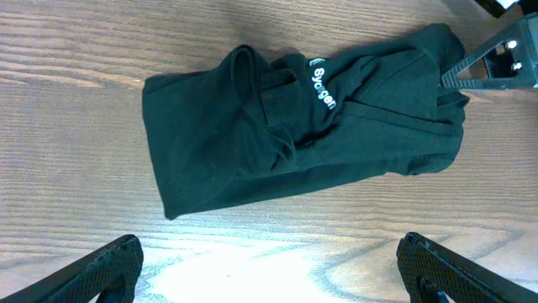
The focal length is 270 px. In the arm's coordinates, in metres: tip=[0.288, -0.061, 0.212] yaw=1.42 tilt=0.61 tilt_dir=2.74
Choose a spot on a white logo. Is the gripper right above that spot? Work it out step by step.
White logo: pixel (324, 96)
Going straight down, the gripper lands at: (236, 207)
Gap right in the picture ~ 0.099 m
Gap up in the picture ~ 0.130 m
Picture right, in the arm's axes = (cos(yaw), sin(yaw)) = (cos(1.42), sin(1.42)) = (0.150, 0.989)
Picture up, in the arm's axes = (-sin(yaw), cos(yaw)) = (-0.989, 0.150)
Move = gap right * picture right + gap up * picture up = 0.099 * (0.150, 0.989) + 0.130 * (-0.989, 0.150) = (-0.114, 0.117) m
Target = tip + move = (0.288, -0.061) + (-0.114, 0.117) = (0.174, 0.056) m
Length of the move = sqrt((-0.114)**2 + 0.117**2) = 0.163 m
Lined up (within 0.02 m)? 0.163 >= 0.02, so no
